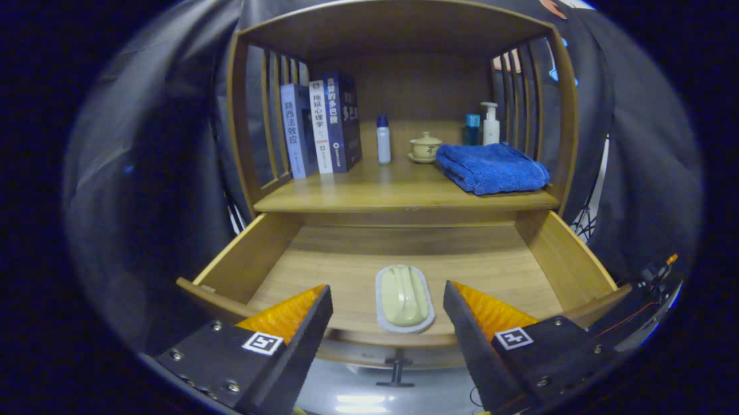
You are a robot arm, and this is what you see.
Estimate the real-world distance between pixel x=288, y=164 and the pump bottle @ x=490, y=123. Round it.
Answer: They're about 50 centimeters apart.
is the saucer @ x=423, y=160 closer than 20 centimeters to the camera
Answer: no
What is the Euclidean distance between the folded blue towel @ x=491, y=167 and the saucer @ x=423, y=160? Round it.
Answer: Just about 22 centimeters.
So how far away from us is the wooden drawer @ x=243, y=260 in this picture? Round it.
Answer: About 30 centimeters.
How far is the small white bottle @ x=383, y=139 away from the wooden drawer @ x=243, y=260? Round it.
Answer: ~42 centimeters
Which is nearest the camera out of the small white bottle @ x=383, y=139 and the folded blue towel @ x=491, y=167?
Answer: The folded blue towel is the nearer one.
